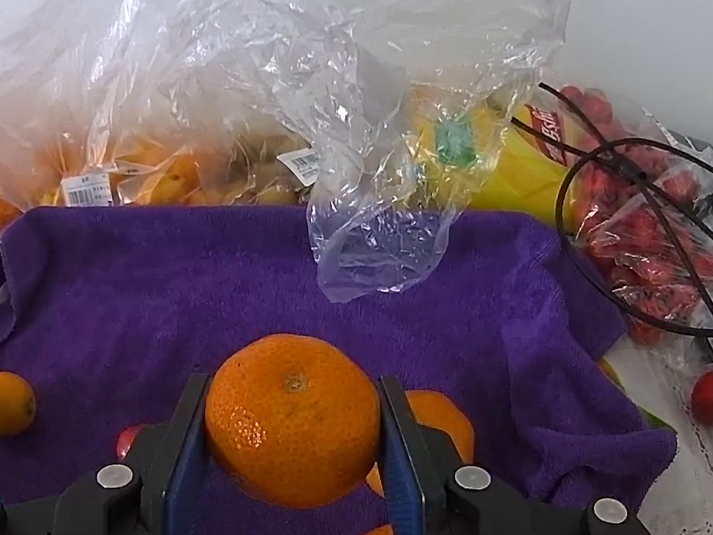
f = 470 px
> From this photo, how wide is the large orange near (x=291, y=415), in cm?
about 3.7 cm
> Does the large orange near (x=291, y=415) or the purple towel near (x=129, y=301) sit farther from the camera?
the purple towel
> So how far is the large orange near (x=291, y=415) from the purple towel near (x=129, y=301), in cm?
about 20.1 cm
